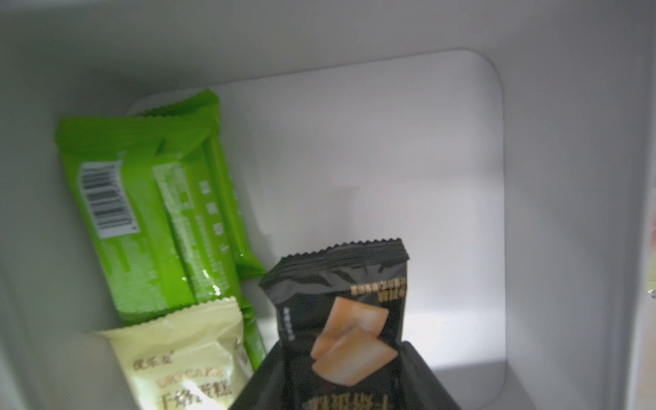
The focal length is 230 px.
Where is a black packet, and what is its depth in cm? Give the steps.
Location: (336, 291)
Edges: (278, 324), (402, 324)
Apparent span = 402 − 278 = 124 px
Actual span ≈ 3.7 cm
Distance = focal length × actual span / apparent span = 230 × 3.7 / 124 = 6.9 cm
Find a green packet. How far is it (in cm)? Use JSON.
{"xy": [135, 163], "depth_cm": 7.7}
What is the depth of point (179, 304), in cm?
8.5
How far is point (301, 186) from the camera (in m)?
0.11
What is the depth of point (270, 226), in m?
0.11
